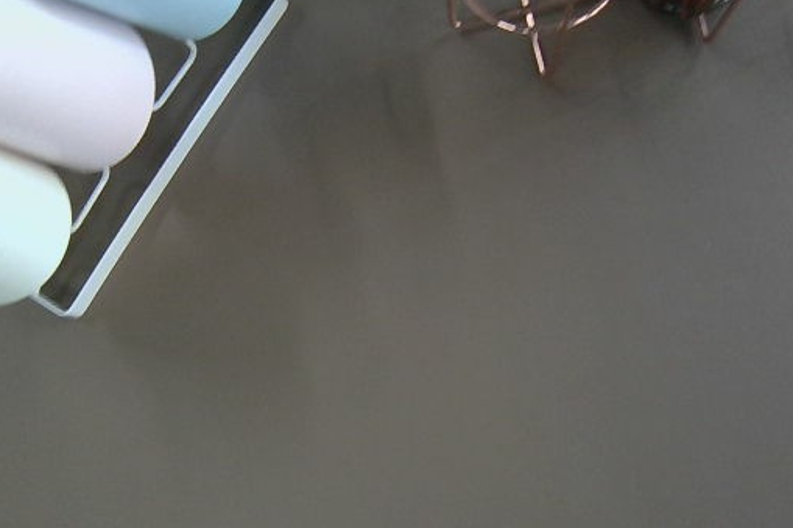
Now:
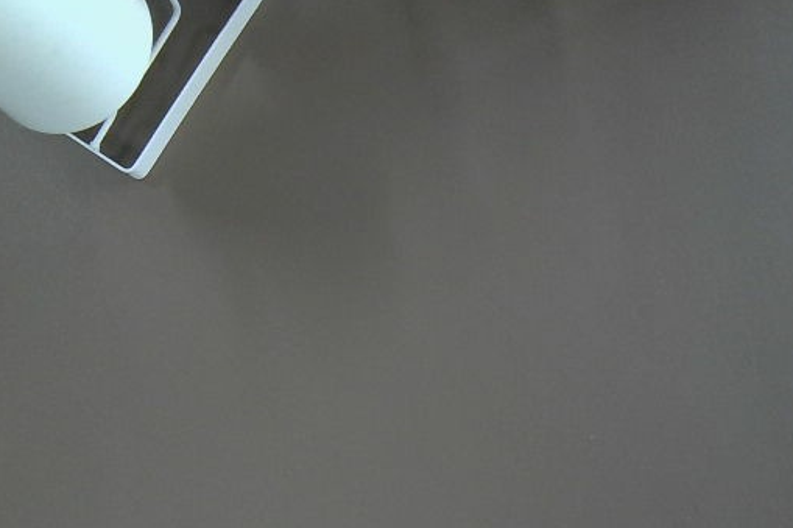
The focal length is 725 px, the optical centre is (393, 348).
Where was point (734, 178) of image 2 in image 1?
[603, 314]
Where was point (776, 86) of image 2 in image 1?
[639, 231]
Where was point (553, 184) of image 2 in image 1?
[444, 321]
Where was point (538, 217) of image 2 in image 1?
[431, 351]
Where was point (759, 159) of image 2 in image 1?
[625, 297]
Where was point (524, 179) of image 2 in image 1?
[418, 317]
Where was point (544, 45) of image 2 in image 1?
[434, 197]
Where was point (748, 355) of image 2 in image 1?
[619, 474]
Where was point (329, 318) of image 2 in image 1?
[247, 443]
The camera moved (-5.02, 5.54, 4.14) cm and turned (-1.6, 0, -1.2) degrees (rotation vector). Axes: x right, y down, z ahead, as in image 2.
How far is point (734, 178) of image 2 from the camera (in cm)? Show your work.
In image 1: (603, 314)
Lens distortion: small
With the camera's turn undone = (603, 314) rotated by (1.6, 0, 1.2) degrees = (604, 298)
Parallax in x = 604 - 734 = -130 px
Pixels from centre = 604 - 393 = 211 px
Depth = (focal length * move right - pixels from centre * move ahead) / parallax = (725 * (-5.02) - 211 * 4.14) / (-130) = (-3639.5 - 873.54) / (-130) = -4513.04 / (-130) = 34.7 cm
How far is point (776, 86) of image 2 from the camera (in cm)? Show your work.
In image 1: (639, 231)
Lens distortion: small
With the camera's turn undone = (639, 231) rotated by (1.6, 0, 1.2) degrees = (643, 215)
Parallax in x = 643 - 776 = -133 px
Pixels from centre = 643 - 393 = 250 px
Depth = (focal length * move right - pixels from centre * move ahead) / parallax = (725 * (-5.02) - 250 * 4.14) / (-133) = (-3639.5 - 1035) / (-133) = -4674.5 / (-133) = 35.1 cm
